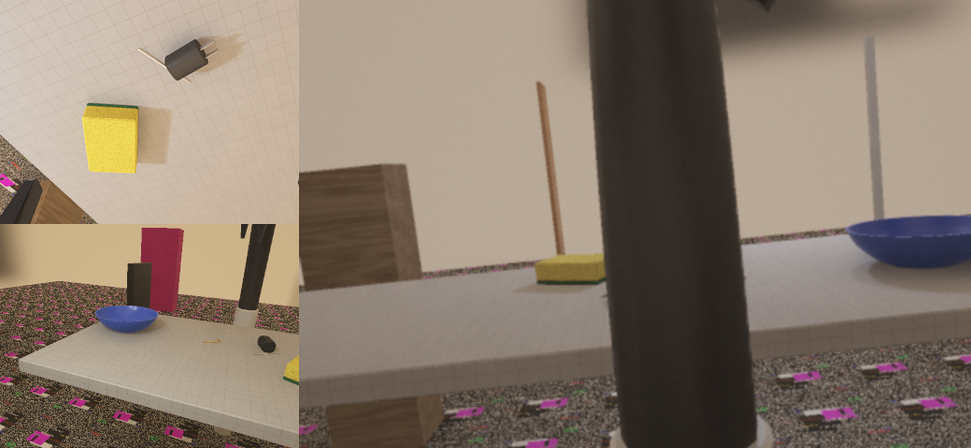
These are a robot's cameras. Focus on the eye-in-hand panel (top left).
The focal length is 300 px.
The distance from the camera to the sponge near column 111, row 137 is 16.6 inches.
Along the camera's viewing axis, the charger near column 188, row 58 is 13.4 inches out.
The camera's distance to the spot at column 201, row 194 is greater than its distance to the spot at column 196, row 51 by 8.6 inches.
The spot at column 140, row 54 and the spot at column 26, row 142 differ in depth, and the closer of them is the spot at column 140, row 54.
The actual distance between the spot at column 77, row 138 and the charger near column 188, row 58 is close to 8.9 inches.
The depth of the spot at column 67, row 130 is 18.2 inches.
